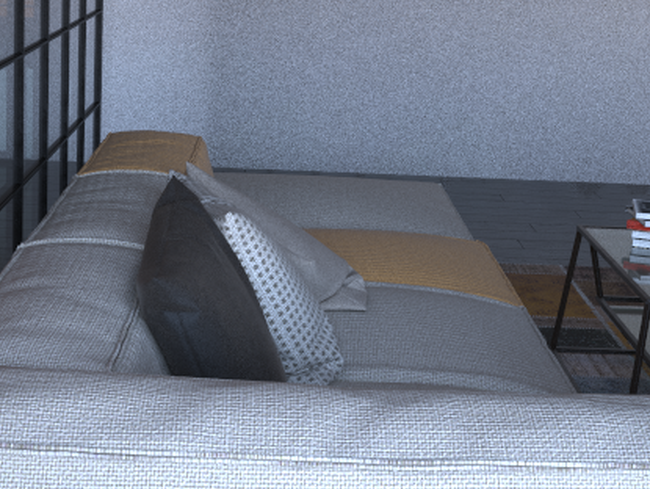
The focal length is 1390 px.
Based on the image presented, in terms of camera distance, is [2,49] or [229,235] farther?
[2,49]

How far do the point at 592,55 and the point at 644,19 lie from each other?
0.99 feet

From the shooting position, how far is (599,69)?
22.0 ft

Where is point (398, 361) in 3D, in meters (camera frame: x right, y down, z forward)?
(0.14, 0.22, 2.68)

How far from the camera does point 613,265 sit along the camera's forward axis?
3.52 meters

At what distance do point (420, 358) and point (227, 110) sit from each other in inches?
164

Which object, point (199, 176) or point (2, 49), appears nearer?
point (199, 176)

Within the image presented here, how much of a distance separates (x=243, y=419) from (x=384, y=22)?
5149 millimetres

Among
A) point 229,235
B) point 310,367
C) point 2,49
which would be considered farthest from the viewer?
point 2,49

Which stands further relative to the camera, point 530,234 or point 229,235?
point 530,234

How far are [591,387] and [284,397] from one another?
225 centimetres

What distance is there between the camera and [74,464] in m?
1.60

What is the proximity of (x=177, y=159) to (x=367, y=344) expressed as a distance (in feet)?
3.01

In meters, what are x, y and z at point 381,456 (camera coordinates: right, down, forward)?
(0.07, 0.25, 1.63)

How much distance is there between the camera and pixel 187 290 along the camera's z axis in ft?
6.92

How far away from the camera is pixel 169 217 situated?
239 centimetres

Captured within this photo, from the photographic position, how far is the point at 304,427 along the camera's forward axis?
5.44ft

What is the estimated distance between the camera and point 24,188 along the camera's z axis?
13.4 ft

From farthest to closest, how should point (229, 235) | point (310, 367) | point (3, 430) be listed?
point (310, 367), point (229, 235), point (3, 430)

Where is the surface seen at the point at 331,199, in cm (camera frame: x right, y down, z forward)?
(2, -14, 419)

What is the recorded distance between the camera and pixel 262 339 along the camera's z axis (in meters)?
2.29

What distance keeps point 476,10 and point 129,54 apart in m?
1.69

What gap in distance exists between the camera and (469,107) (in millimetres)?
6743
